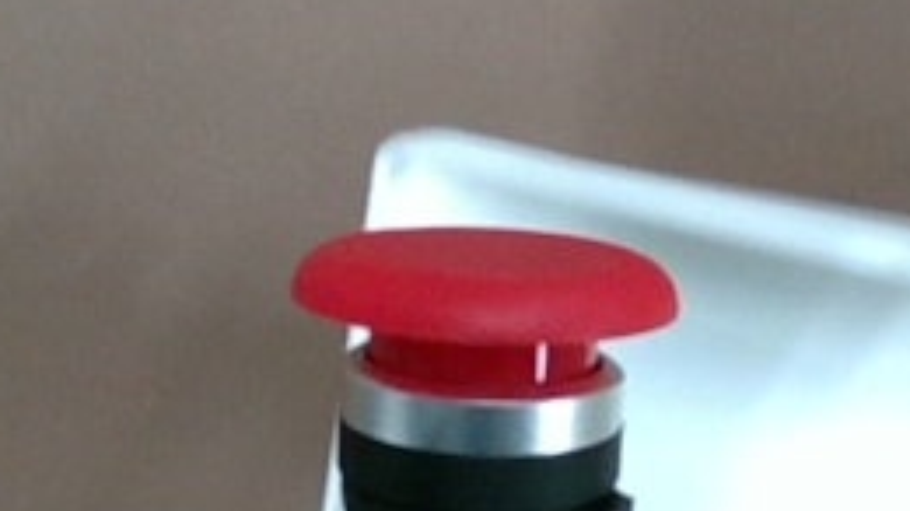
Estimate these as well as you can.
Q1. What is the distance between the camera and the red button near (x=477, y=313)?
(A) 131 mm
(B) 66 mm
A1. (A) 131 mm

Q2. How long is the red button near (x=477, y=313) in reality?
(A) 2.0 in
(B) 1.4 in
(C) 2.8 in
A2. (B) 1.4 in

